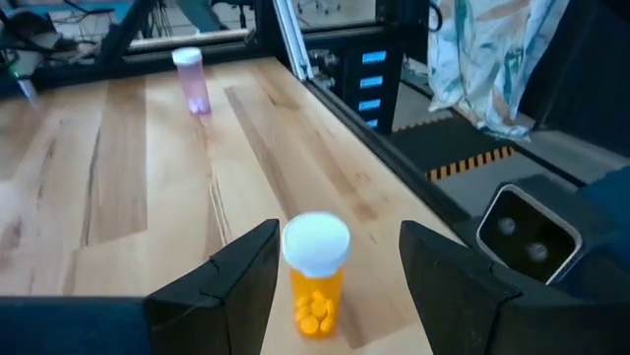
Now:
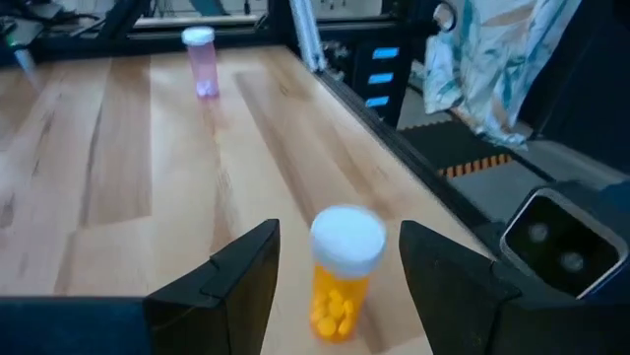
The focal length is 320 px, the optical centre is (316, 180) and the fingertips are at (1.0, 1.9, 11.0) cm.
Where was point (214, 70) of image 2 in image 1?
[204, 88]
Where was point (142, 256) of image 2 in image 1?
[139, 268]
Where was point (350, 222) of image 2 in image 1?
[319, 228]
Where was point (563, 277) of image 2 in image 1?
[532, 267]
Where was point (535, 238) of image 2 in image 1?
[504, 231]
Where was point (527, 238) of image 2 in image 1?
[497, 231]
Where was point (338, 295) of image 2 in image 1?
[320, 295]
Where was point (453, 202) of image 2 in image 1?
[434, 202]
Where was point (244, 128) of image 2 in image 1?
[235, 141]
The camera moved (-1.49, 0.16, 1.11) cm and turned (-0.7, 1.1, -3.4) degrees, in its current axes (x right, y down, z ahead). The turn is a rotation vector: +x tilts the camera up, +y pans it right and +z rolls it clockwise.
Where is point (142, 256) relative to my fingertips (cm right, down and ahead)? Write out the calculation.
Same point in image 1: (139, 268)
Lens distortion: small
Corrected for the turn = (139, 268) rotated by (0.7, -1.1, 3.4) degrees = (127, 254)
Parallax in x = 127 - 142 = -15 px
Pixels from centre = 127 - 316 = -189 px
Depth = (focal length * move right - pixels from centre * move ahead) / parallax = (320 * (-1.49) - (-189) * 1.11) / (-15) = (-476.8 - (-209.79)) / (-15) = -267.01 / (-15) = 17.8 cm
Right of the camera = (x - centre x) * depth / focal length = (142 - 316) * 17.8 / 320 = -9.7 cm
Down from the camera = (y - centre y) * depth / focal length = (256 - 180) * 17.8 / 320 = 4.2 cm
From the fingertips = (right, down, depth) - fingertips = (-9.7, 4.2, 17.8) - (1.0, 1.9, 11.0) = (-10.7, 2.3, 6.8) cm
Would closing now pinch that exact spot? no
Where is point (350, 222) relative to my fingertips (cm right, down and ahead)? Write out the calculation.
Same point in image 1: (319, 228)
Lens distortion: small
Corrected for the turn = (319, 228) rotated by (0.7, -1.1, 3.4) degrees = (310, 224)
Parallax in x = 310 - 350 = -40 px
Pixels from centre = 310 - 316 = -6 px
Depth = (focal length * move right - pixels from centre * move ahead) / parallax = (320 * (-1.49) - (-6) * 1.11) / (-40) = (-476.8 - (-6.66)) / (-40) = -470.14 / (-40) = 11.8 cm
Right of the camera = (x - centre x) * depth / focal length = (350 - 316) * 11.8 / 320 = 1.3 cm
Down from the camera = (y - centre y) * depth / focal length = (222 - 180) * 11.8 / 320 = 1.5 cm
From the fingertips = (right, down, depth) - fingertips = (1.3, 1.5, 11.8) - (1.0, 1.9, 11.0) = (0.3, -0.4, 0.8) cm
Would closing now pinch that exact spot? maybe
